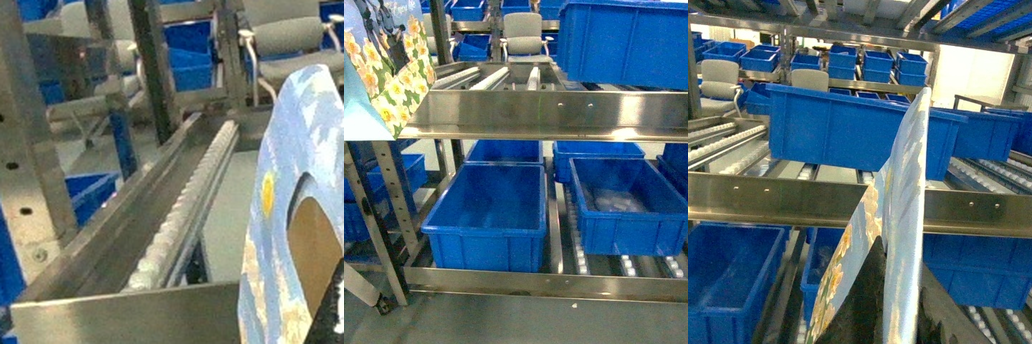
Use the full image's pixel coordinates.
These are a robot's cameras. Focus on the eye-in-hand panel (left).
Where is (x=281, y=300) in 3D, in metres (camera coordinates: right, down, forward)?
(0.027, 0.032, 0.154)

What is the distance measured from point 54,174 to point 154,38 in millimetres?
580

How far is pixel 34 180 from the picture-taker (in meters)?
0.659

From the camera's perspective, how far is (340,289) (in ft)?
0.268

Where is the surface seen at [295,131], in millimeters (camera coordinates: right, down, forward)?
(29, -10, 146)

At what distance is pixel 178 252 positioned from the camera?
72.4 cm

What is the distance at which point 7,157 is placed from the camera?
654 mm

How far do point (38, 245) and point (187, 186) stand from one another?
0.313 meters

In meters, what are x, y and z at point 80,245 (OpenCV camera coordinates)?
(-0.093, 0.076, 0.690)

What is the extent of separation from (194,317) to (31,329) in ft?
0.459

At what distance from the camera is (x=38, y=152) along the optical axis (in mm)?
659

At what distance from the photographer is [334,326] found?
0.249 ft

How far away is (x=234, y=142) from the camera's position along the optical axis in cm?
126.0

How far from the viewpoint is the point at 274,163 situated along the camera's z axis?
0.537 ft

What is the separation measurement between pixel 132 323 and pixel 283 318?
413 millimetres

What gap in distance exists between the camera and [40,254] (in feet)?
2.273

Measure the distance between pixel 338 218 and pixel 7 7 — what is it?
0.556 m
